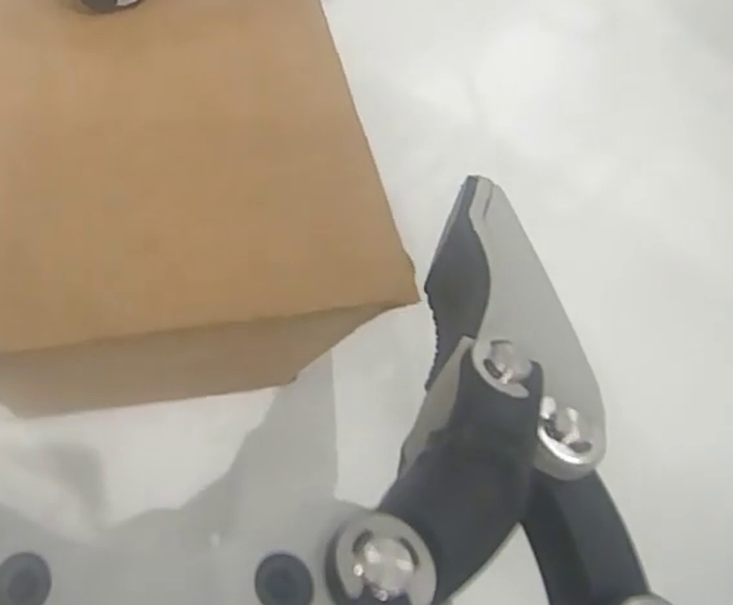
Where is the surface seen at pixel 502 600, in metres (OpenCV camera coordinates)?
(0.032, 0.074, 0.190)

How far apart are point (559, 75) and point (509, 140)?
0.135ft

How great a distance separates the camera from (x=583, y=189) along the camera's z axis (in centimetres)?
24.1

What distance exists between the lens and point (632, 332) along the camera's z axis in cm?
22.9

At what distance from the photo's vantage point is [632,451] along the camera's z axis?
0.710 feet

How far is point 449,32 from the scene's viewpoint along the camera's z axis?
245 millimetres

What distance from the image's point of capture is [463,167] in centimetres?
22.7

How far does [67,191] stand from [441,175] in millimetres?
149

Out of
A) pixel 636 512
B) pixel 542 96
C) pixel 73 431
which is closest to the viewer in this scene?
pixel 73 431

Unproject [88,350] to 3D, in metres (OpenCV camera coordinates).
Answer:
(-0.043, 0.009, 0.096)

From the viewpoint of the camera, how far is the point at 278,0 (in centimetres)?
12.3

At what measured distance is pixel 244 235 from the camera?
106 millimetres

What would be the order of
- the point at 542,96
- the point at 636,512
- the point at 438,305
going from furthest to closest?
the point at 542,96
the point at 636,512
the point at 438,305

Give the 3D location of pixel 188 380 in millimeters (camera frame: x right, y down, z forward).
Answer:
(-40, 19, 146)

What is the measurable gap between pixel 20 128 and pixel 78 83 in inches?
0.57

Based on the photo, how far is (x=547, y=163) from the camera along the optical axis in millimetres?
240

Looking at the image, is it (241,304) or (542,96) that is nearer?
(241,304)

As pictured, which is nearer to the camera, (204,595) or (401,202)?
(204,595)

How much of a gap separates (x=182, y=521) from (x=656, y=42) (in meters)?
0.257

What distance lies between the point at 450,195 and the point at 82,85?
14.3 centimetres

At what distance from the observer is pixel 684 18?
0.290 m

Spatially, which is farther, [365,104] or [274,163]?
[365,104]

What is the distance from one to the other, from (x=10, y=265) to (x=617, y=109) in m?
0.236
